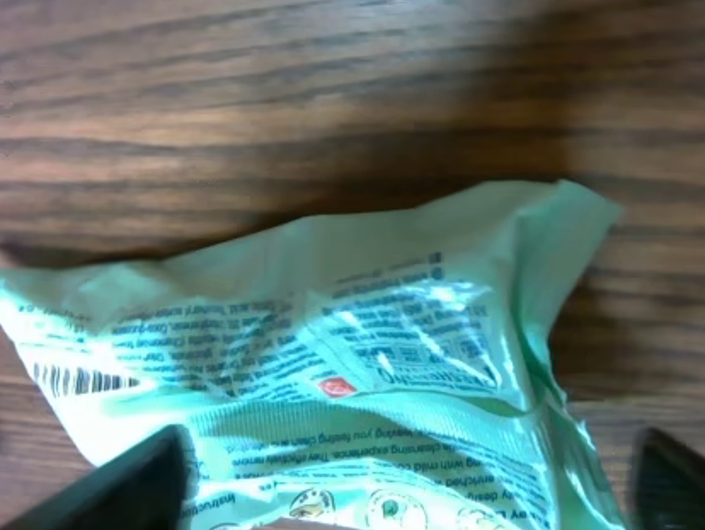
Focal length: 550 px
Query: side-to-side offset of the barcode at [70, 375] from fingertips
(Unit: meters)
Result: It comes to 0.071 m left.
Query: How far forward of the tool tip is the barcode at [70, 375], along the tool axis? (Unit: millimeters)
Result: Close to 22 mm.
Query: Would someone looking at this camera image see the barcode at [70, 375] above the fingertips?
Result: Yes.
